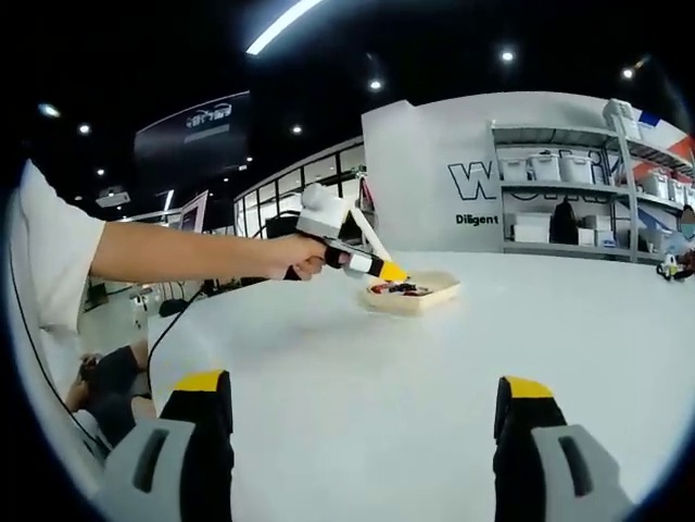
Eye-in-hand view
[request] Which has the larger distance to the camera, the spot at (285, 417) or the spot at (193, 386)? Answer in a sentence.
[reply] Seen from the camera, of the spot at (285, 417) and the spot at (193, 386) the further one is the spot at (285, 417).
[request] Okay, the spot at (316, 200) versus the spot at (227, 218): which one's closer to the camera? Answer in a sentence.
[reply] Looking at the spot at (316, 200) and the spot at (227, 218), what sits nearer the lens is the spot at (316, 200).
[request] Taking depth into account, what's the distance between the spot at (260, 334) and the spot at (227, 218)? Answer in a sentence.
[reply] The actual distance between the spot at (260, 334) and the spot at (227, 218) is close to 253.6 cm.
